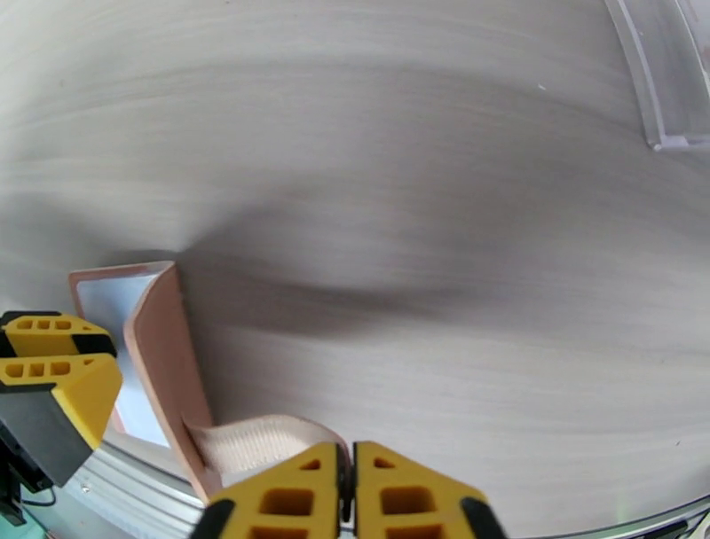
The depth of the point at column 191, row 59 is 131 mm.
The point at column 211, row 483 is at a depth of 135 mm.
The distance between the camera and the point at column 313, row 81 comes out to 127 mm.
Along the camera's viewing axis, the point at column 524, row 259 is 132 mm out.
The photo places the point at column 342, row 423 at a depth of 164 mm.
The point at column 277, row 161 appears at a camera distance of 138 mm.
